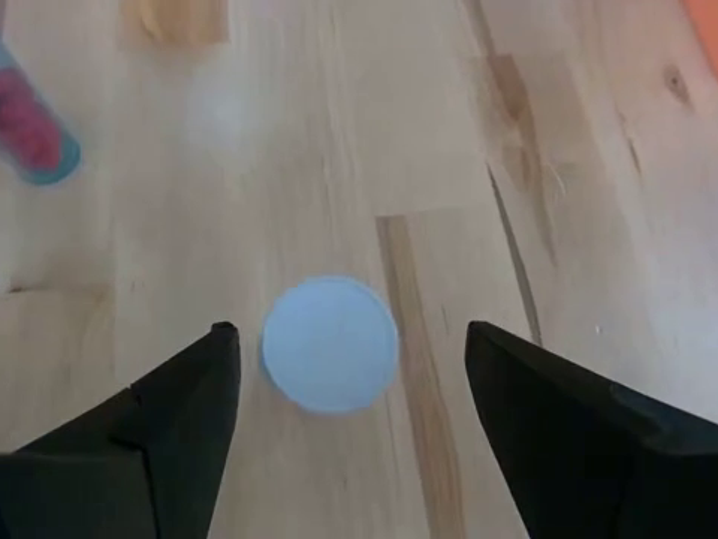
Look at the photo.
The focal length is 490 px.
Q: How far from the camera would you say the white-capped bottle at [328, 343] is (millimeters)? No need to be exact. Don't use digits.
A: ninety-one millimetres
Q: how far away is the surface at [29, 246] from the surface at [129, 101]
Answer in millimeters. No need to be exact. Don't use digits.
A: sixty-two millimetres
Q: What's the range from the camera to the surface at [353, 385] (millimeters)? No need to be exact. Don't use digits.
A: eighty-nine millimetres
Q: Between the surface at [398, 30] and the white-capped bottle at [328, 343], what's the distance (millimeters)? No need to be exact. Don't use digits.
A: one hundred fifty millimetres
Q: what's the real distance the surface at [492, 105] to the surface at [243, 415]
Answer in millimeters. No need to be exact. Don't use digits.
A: one hundred forty-one millimetres
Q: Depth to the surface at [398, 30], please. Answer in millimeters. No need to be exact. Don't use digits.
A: one hundred ninety-three millimetres
